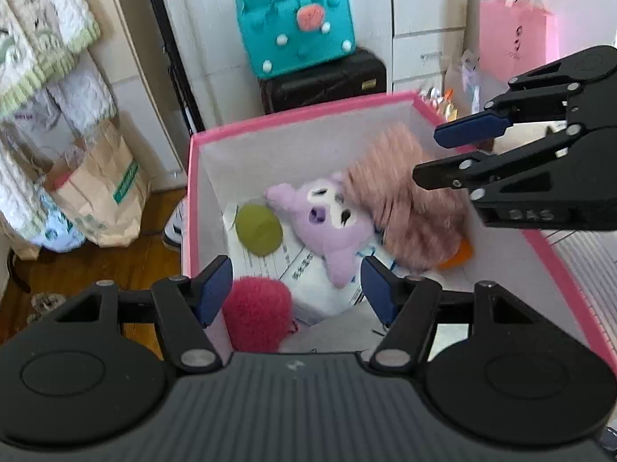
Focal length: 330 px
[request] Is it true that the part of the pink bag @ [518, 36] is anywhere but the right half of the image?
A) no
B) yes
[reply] A
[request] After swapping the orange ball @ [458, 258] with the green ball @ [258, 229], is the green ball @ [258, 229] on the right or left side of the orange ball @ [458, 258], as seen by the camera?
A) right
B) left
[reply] A
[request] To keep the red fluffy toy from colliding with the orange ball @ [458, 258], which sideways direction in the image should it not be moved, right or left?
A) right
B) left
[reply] A
